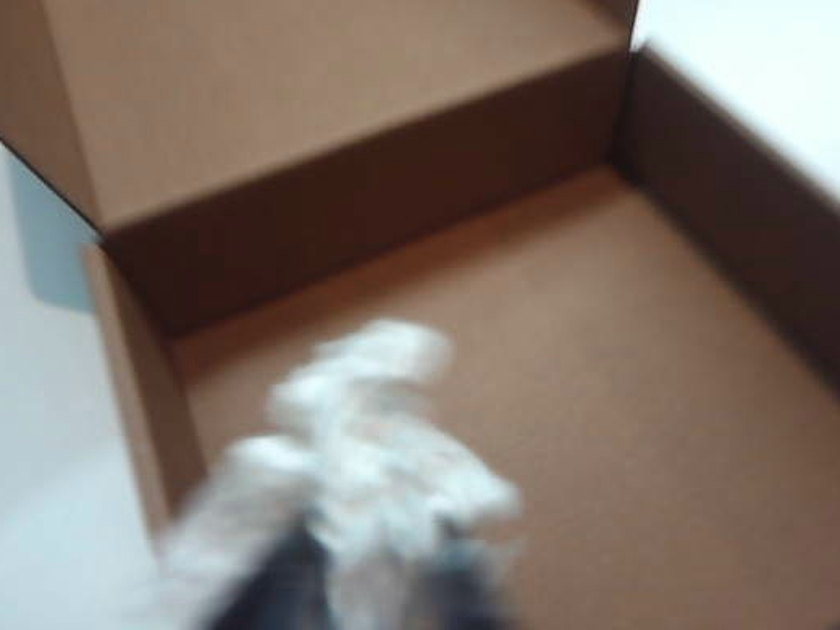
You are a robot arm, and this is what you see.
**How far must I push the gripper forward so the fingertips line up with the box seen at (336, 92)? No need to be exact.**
Around 0.18 meters forward.

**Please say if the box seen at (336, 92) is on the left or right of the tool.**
The box seen at (336, 92)? left.

